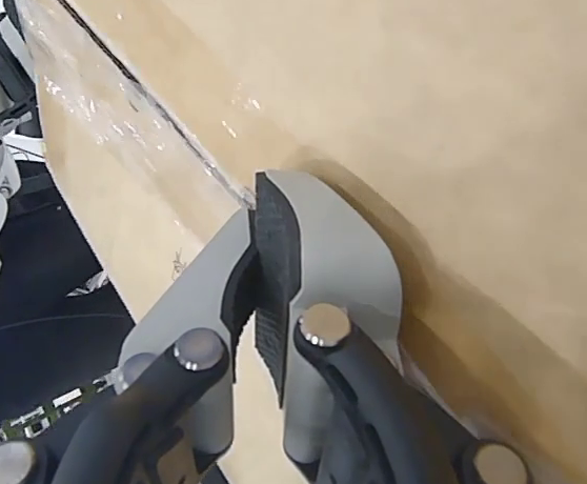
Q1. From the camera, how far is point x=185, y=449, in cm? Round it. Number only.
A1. 8

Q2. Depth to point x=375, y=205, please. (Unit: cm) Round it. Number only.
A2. 10

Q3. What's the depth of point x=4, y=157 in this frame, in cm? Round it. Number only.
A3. 35

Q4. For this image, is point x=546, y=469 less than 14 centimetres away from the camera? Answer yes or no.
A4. Yes.

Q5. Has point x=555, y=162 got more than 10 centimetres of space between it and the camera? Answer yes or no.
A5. No.

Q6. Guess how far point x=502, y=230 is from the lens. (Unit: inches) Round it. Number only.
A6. 3

